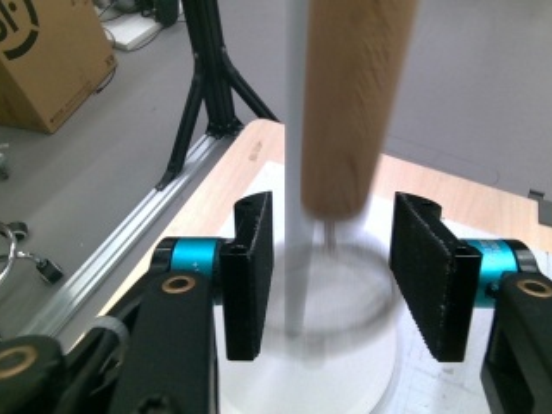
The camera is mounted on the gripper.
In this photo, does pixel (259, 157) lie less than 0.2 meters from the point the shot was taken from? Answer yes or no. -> No
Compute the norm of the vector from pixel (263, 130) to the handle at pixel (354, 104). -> About 0.488 meters
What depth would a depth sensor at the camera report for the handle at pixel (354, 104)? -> About 0.137 meters
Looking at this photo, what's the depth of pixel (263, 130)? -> About 0.614 meters
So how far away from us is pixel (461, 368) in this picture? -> About 0.362 meters
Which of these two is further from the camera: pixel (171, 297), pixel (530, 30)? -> Pixel (530, 30)
